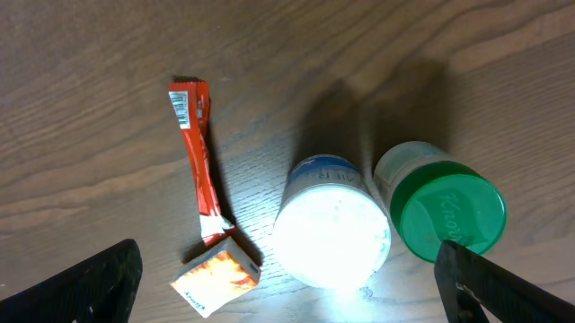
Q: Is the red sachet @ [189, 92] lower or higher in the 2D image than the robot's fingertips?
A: Higher.
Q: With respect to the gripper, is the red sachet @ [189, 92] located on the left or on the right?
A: Left.
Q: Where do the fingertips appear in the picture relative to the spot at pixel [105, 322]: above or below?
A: Above.
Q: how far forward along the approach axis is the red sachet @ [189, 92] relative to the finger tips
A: 7.0 in.
